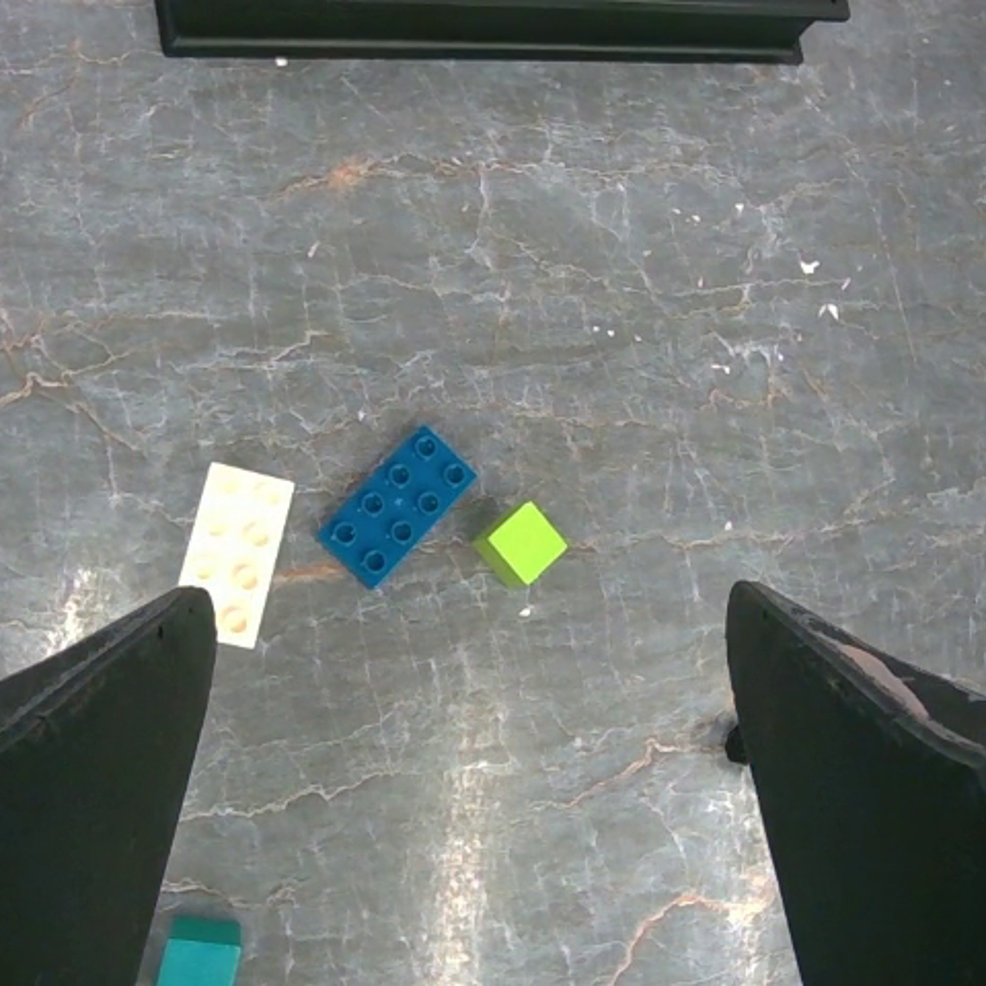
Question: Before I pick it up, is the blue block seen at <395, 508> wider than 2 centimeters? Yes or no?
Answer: yes

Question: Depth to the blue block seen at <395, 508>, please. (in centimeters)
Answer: About 35 centimeters.

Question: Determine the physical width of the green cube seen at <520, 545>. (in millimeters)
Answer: 29 millimeters wide.

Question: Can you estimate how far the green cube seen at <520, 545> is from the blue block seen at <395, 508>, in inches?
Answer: Approximately 2 inches.

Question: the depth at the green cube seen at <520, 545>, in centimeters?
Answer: The camera is 35 centimeters from the green cube seen at <520, 545>.

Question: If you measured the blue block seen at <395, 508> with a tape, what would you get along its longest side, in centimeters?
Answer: Probably 6 centimeters.

